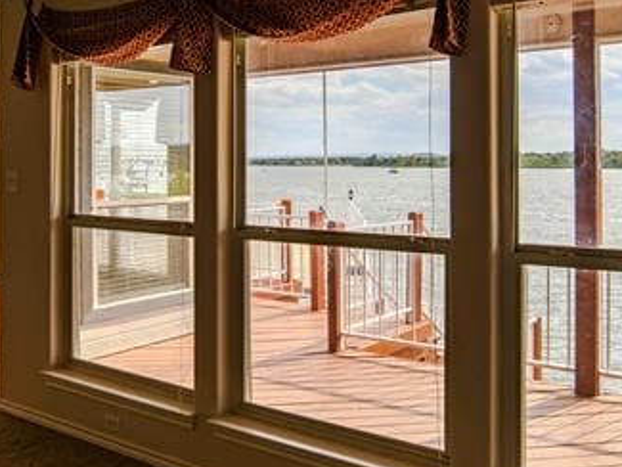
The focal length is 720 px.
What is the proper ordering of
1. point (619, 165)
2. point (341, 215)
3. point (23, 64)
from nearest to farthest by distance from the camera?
point (619, 165) → point (341, 215) → point (23, 64)

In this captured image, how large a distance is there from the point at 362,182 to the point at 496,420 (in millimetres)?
1000

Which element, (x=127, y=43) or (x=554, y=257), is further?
(x=127, y=43)

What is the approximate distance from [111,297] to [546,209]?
2.40 meters

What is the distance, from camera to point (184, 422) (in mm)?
3252

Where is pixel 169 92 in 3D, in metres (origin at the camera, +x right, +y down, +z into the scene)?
(-0.69, -0.69, 3.49)

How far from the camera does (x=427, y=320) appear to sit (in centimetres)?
271

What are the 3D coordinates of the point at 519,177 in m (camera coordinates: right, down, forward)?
(0.70, -0.19, 2.39)

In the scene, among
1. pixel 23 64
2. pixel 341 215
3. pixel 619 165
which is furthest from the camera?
pixel 23 64

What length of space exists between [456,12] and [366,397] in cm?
155

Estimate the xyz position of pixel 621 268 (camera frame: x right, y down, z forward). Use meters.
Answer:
(0.95, 0.11, 2.22)

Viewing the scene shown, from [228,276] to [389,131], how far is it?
3.16 feet

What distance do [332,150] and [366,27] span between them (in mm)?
511

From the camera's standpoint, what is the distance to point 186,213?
11.2ft

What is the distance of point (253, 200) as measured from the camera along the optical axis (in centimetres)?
313

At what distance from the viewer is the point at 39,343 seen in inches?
153

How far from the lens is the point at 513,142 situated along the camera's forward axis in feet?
7.78

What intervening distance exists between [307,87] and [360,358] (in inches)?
45.5

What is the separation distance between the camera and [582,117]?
2.30 meters

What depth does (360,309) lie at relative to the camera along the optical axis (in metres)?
2.99

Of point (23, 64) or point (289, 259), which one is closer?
point (289, 259)

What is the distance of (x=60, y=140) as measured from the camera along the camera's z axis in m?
3.78

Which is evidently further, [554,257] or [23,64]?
[23,64]
